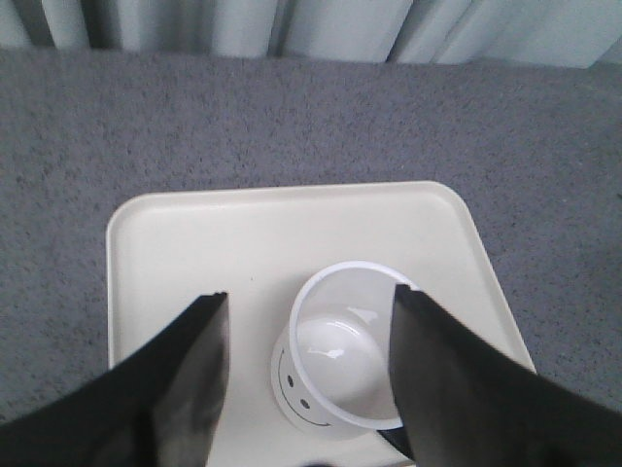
Q1. Would you say point x=412, y=395 lies more than 46mm from where the camera is? (yes/no)
A1. Yes.

Q2. Which is nearer to the camera, would you say: point x=379, y=311 or point x=424, y=193? Tell me briefly.
A2. Point x=379, y=311 is closer to the camera.

Q3. Is the camera closer to point x=386, y=225 than to point x=521, y=159? (yes/no)
A3. Yes.

Q4. Estimate the real-world distance between point x=412, y=395 and point x=521, y=159. Tell me briefly.
A4. About 458mm, straight-line.

Q5. How far away does point x=51, y=103 sit from the point where this was shot? Tell me briefly.
A5. Roughly 391mm from the viewpoint.

Q6. From where this photo was taken, how far away is point x=16, y=56? Tell me briefly.
A6. It's 404mm away.

Q7. How long would a straight line from point x=16, y=56 to point x=379, y=311 be? Tell me briefly.
A7. Looks like 364mm.

Q8. What is the distance between point x=51, y=103 and point x=424, y=193, measured point to point? Tell me briefly.
A8. approx 326mm

